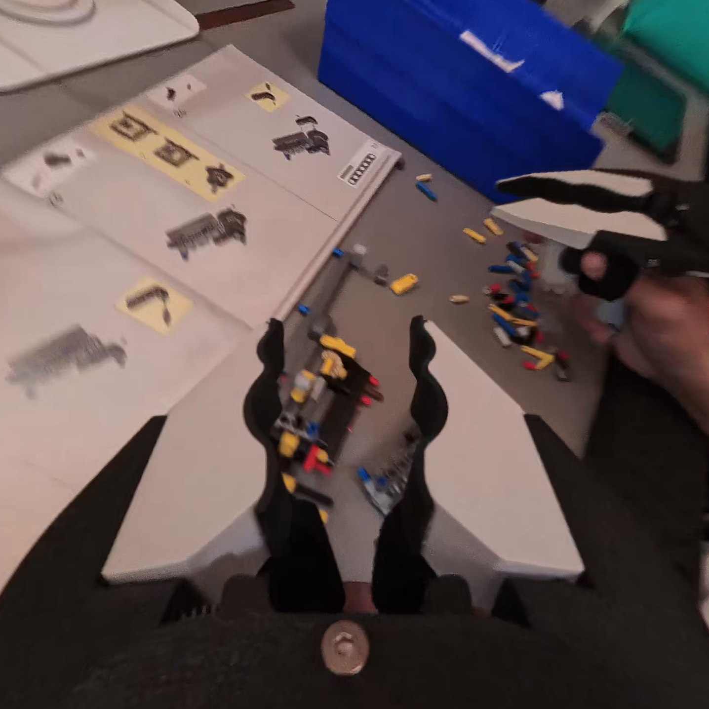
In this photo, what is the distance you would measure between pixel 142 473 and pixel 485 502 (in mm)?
66

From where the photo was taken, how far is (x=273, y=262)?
0.945 ft

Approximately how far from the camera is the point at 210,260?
0.884ft

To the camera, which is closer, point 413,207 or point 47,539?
point 47,539

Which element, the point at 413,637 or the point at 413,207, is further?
the point at 413,207

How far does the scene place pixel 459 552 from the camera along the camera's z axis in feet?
0.216

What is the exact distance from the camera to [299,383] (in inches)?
9.04

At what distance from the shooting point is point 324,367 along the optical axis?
0.257 meters

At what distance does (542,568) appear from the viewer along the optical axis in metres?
0.061

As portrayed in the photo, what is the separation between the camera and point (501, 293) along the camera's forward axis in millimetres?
359

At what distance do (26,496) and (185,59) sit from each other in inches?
14.89

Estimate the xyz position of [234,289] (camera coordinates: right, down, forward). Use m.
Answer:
(-0.080, -0.043, 0.266)

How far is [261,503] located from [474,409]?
0.054 meters

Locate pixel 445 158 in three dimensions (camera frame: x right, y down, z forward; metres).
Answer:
(0.095, -0.202, 0.422)

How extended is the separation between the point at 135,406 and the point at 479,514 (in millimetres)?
192

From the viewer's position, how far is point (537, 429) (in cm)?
8.9

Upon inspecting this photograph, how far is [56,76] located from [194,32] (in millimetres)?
144

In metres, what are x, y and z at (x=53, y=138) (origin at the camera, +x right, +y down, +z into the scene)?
(-0.206, -0.147, 0.276)

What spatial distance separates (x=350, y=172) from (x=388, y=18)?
0.420 feet

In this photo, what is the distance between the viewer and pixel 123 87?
1.062ft
